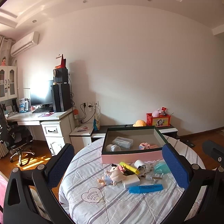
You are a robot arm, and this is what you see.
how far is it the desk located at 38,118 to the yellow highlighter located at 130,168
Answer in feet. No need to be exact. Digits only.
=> 4
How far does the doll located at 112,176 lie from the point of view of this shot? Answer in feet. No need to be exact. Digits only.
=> 1
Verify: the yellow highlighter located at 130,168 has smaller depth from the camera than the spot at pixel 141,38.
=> yes
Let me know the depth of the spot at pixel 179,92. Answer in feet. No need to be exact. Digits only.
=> 5
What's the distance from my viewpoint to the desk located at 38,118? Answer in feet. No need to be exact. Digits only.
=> 4
